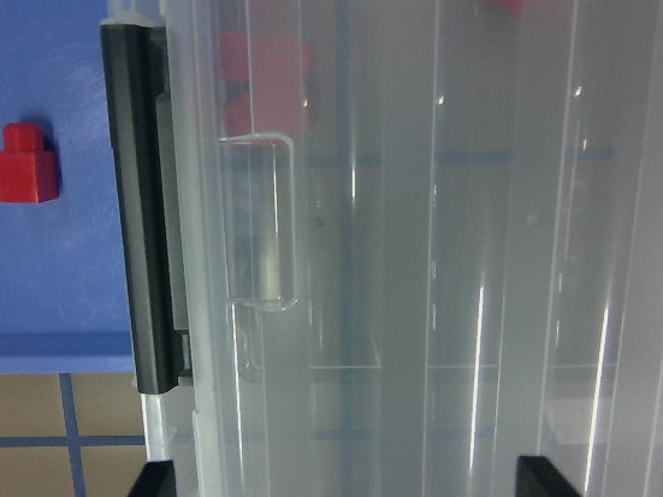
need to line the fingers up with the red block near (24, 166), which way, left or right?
left
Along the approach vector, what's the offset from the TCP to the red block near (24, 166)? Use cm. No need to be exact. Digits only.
25
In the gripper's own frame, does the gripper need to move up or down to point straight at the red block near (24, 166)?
up
